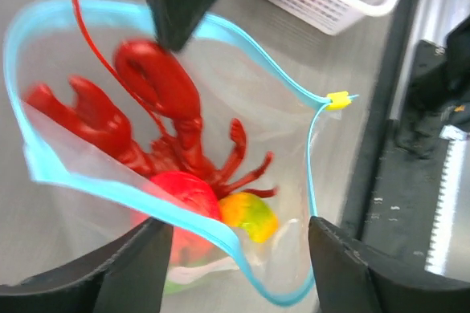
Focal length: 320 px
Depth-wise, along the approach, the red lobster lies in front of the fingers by 81 mm.
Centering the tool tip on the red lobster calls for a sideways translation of 52 mm to the left.
